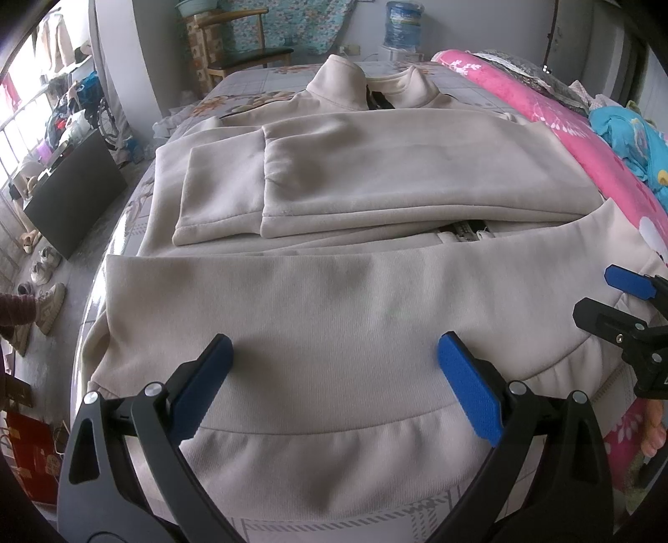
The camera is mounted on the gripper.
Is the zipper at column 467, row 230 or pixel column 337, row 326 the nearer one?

Pixel column 337, row 326 is closer to the camera.

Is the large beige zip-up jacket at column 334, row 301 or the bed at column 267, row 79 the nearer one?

The large beige zip-up jacket is closer to the camera.

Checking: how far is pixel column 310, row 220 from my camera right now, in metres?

The depth is 0.142 m.

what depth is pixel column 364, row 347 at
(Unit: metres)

Pixel column 364, row 347 sits about 0.115 m away.

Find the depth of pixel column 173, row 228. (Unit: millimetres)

Around 145 mm.

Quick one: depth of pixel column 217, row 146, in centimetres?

18.5 cm or so.

